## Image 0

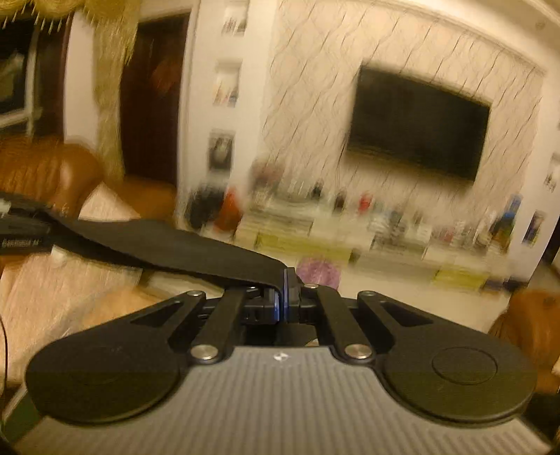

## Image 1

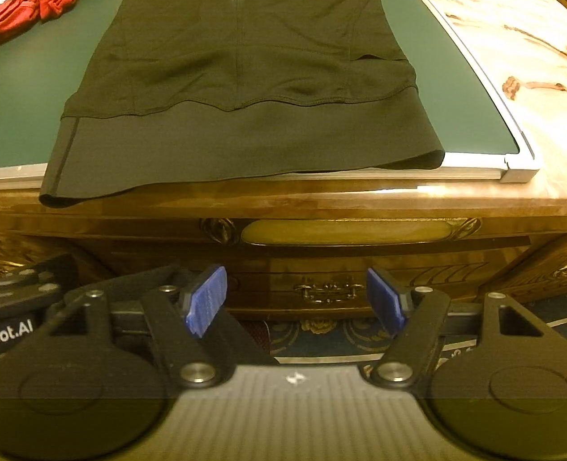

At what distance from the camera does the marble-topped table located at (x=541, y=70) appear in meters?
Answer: 0.31 meters
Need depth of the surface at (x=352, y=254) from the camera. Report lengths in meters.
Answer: 0.33 meters
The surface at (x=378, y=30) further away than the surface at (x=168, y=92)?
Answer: Yes
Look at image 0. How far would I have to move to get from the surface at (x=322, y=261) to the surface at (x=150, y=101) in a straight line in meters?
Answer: 2.21 meters
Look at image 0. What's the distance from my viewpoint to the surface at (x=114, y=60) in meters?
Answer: 1.87 meters
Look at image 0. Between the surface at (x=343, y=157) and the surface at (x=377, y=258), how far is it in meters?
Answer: 0.85 meters
